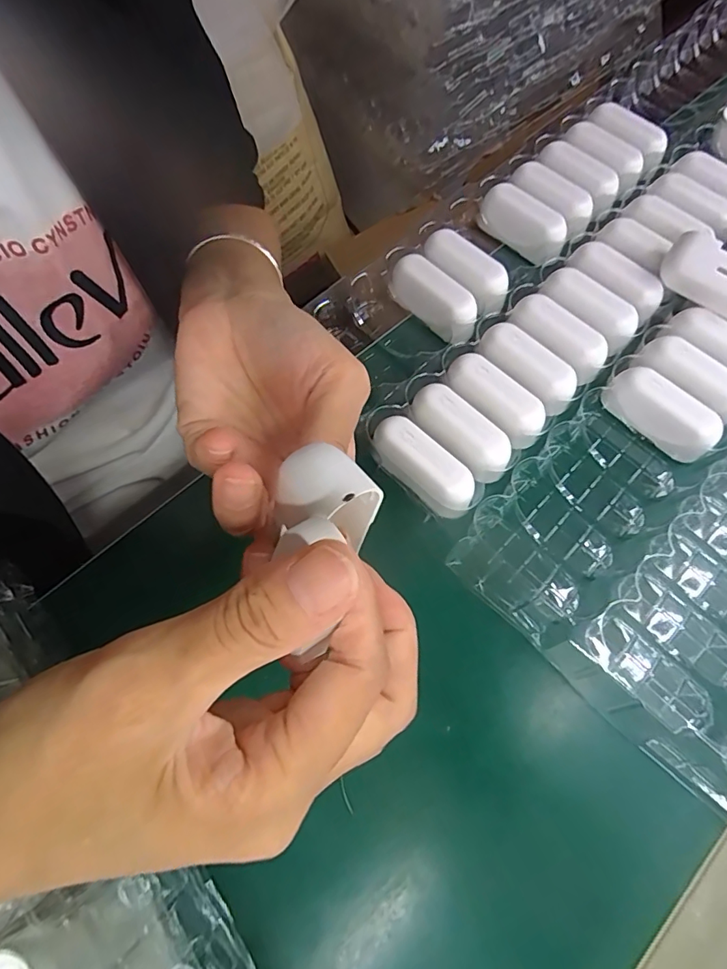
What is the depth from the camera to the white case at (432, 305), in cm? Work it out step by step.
Edges: (393, 266), (474, 330)
Real span parallel to the image plane ≈ 6.5 cm
Apparent span = √((474 - 393)² + (330 - 266)²) = 103 px
Focal length ≈ 490 px
Depth = focal length × real span / apparent span = 490 × 6.5 / 103 = 30.9 cm
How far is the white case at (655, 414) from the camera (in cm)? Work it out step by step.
Edges: (612, 378), (712, 449)
Real span parallel to the image plane ≈ 7.1 cm
Apparent span = √((712 - 612)² + (449 - 378)²) = 123 px
Depth = focal length × real span / apparent span = 490 × 7.1 / 123 = 28.3 cm
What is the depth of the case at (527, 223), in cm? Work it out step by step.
Edges: (482, 199), (562, 249)
Real span parallel to the image plane ≈ 6.4 cm
Apparent span = √((562 - 482)² + (249 - 199)²) = 94 px
Depth = focal length × real span / apparent span = 490 × 6.4 / 94 = 33.4 cm
